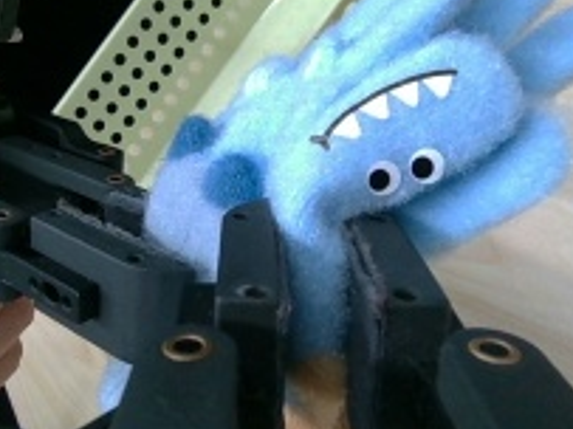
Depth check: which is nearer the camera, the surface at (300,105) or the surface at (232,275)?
The surface at (232,275)
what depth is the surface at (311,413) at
~8.3 centimeters
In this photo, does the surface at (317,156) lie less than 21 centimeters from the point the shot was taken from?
Yes
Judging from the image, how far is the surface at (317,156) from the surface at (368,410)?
~3.6 centimeters
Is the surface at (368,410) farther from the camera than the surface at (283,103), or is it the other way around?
The surface at (283,103)
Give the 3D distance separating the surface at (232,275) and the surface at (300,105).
~3.4 centimeters
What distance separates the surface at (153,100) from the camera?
~43.5 centimeters
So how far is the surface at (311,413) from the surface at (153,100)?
~38.1 centimeters
